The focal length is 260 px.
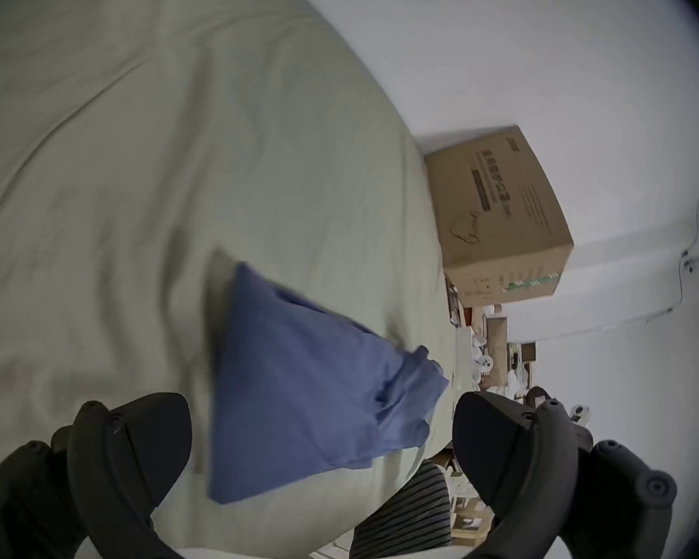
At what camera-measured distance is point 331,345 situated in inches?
9.52

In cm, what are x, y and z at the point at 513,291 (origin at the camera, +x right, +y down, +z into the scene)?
(73.7, 5.1, 101.4)

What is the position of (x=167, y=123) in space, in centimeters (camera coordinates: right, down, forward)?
(-13.8, -12.4, 14.2)

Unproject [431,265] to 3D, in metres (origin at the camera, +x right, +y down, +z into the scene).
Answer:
(0.239, -0.041, 0.723)

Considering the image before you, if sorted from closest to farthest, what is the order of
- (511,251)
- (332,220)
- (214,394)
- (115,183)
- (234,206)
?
(115,183) → (214,394) → (234,206) → (332,220) → (511,251)

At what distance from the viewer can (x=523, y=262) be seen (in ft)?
2.548

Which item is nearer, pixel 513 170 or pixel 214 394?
pixel 214 394

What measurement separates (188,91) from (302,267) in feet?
0.675

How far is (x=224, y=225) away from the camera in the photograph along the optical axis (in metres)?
0.181

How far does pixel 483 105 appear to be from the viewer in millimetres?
812

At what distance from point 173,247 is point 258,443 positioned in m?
0.160

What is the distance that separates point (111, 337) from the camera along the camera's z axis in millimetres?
99

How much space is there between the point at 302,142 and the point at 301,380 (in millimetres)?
271

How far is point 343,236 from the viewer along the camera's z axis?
1.077 ft

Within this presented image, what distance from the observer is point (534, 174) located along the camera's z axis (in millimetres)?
781

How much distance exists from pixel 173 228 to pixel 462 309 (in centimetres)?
127.6

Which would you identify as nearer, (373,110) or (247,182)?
(247,182)

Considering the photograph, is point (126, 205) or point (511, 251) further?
point (511, 251)

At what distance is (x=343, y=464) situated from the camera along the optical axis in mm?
246

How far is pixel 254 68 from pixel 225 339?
12.36 inches

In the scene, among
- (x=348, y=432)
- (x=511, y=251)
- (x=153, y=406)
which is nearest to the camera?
(x=153, y=406)

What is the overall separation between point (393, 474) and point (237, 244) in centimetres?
43.8

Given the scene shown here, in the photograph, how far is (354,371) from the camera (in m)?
0.266
